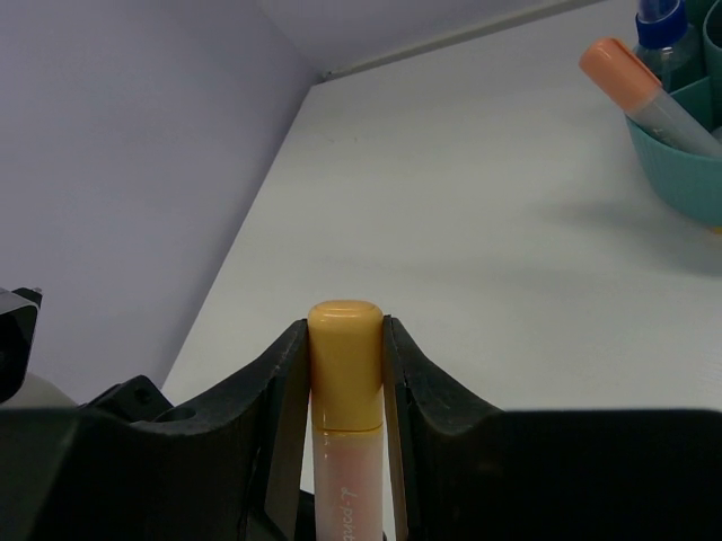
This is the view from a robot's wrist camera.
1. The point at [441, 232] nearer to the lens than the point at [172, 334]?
Yes
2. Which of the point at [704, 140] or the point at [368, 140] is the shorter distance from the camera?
point at [704, 140]
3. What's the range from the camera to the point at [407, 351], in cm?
11
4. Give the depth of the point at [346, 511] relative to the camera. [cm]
15
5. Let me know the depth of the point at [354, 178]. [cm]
57
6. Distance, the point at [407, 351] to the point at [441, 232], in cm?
34
